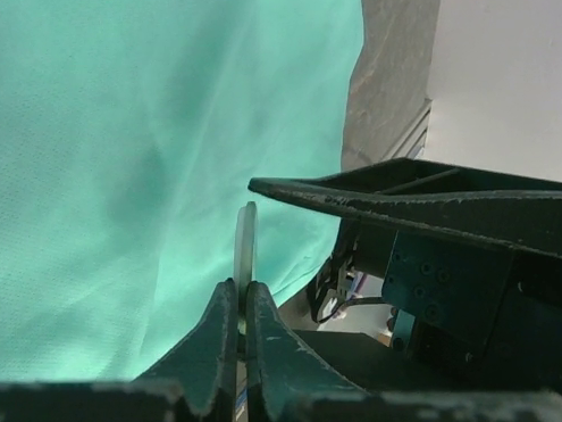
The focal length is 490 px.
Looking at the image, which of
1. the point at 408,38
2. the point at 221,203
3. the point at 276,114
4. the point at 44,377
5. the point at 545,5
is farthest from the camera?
the point at 545,5

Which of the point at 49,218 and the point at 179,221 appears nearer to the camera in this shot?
the point at 49,218

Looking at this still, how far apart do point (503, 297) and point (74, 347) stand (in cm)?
15.9

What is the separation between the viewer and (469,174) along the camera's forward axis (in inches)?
7.19

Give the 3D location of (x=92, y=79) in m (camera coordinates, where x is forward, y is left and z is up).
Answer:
(0.172, 0.067, 0.047)

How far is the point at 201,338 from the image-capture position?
0.096 metres

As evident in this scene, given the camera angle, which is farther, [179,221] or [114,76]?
[179,221]

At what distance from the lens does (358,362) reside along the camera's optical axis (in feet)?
0.561

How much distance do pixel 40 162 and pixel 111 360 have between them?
3.55 inches

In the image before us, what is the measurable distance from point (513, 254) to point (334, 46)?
9.14 inches

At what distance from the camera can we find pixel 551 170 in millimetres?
704

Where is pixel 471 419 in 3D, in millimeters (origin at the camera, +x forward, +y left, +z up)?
(32, -12, -14)

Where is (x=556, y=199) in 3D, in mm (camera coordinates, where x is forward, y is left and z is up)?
(142, -77, 3)

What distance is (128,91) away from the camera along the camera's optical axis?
0.190 metres

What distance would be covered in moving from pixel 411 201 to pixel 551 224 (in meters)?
0.038

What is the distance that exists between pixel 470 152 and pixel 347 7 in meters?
0.459

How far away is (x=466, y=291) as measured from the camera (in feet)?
0.593

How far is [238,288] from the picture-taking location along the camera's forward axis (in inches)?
5.29

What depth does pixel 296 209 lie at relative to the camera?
0.356 m

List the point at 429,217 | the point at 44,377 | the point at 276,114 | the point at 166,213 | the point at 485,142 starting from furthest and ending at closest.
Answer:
the point at 485,142
the point at 276,114
the point at 166,213
the point at 44,377
the point at 429,217

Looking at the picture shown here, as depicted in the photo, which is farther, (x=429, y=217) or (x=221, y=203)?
(x=221, y=203)

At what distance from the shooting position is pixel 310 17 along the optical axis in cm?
31.2

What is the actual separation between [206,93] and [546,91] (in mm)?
574
